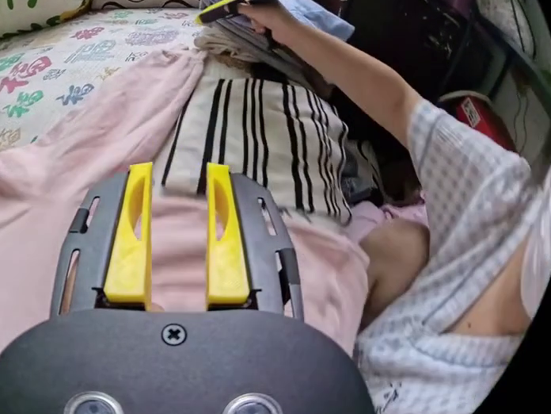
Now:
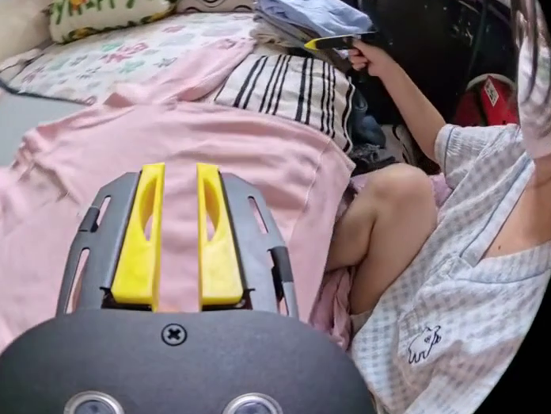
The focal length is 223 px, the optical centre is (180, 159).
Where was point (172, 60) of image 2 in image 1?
[85, 89]
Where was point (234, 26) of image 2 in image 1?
[168, 28]
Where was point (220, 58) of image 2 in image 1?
[160, 84]
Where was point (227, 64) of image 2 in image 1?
[170, 99]
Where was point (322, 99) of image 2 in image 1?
[318, 159]
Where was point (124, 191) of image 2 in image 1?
moved
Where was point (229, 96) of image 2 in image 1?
[187, 174]
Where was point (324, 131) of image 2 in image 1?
[330, 218]
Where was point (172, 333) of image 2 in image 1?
on the gripper
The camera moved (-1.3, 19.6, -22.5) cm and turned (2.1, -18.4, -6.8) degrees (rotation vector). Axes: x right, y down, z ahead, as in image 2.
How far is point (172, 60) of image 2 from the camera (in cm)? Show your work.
Match in image 1: (85, 89)
Lens distortion: too large to triangulate
Depth by eye ≈ 77.1 cm
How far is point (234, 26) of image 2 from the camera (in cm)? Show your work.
Match in image 1: (168, 28)
Lens distortion: too large to triangulate
Depth by eye ≈ 92.8 cm
